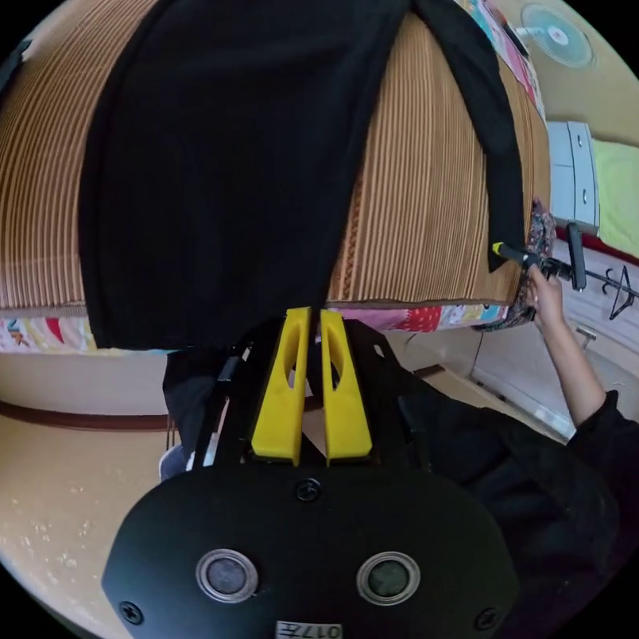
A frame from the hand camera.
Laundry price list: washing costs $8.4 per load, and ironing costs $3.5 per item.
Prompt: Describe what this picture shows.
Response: A gripper camera looks over a bed where a dark garment is spread out on a ribbed mat, while a person's hand holds another gripper at the right.

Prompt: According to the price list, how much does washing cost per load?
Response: Washing costs $8.4 per load.

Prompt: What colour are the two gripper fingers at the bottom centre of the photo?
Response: The gripper fingers are yellow.

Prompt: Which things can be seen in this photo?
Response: Garment, mat, bed, grippers, hand, fan, cabinet

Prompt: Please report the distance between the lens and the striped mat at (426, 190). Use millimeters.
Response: 235 millimetres

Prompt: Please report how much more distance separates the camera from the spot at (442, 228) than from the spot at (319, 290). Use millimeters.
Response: 62 millimetres

